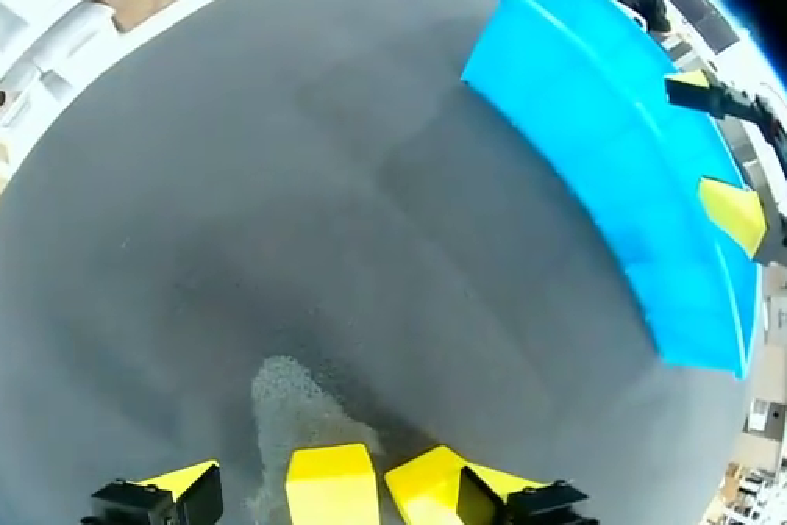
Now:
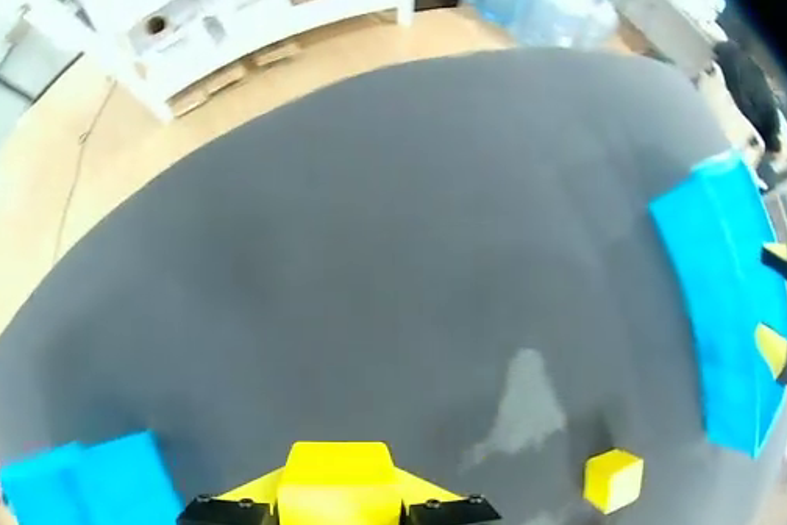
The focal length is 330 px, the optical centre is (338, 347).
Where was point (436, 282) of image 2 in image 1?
[124, 316]
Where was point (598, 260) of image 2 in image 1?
[372, 175]
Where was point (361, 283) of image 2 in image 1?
[64, 349]
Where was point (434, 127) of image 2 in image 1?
[116, 124]
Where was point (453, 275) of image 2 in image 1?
[141, 299]
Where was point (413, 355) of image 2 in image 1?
[128, 414]
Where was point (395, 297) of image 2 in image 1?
[93, 352]
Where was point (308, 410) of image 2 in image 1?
[78, 494]
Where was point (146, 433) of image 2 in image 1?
out of view
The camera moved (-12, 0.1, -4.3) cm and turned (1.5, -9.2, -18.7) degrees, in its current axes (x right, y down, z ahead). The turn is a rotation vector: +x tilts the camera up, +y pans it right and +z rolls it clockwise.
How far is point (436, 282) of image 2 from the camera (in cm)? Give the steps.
Same point in image 1: (124, 316)
Lens distortion: too large to triangulate
Depth by eye: about 17.8 cm
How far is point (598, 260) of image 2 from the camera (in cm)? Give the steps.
Same point in image 1: (372, 175)
Lens distortion: too large to triangulate
Depth by eye: about 16.6 cm
